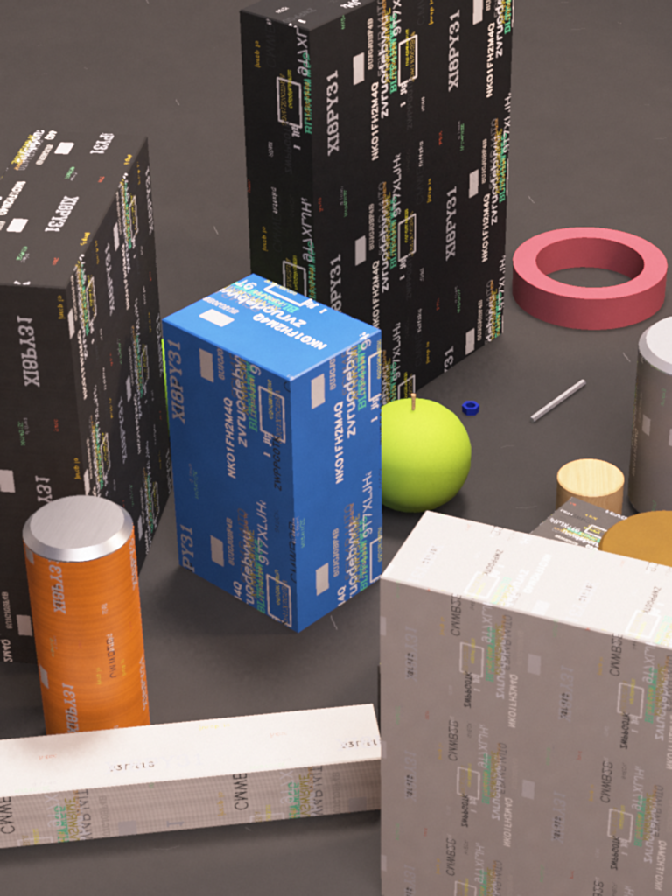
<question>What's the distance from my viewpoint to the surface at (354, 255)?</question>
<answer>122.8 cm</answer>
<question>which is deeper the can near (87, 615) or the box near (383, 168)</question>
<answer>The box</answer>
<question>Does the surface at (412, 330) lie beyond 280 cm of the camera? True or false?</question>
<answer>False</answer>
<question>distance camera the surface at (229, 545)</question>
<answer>113.6 cm</answer>
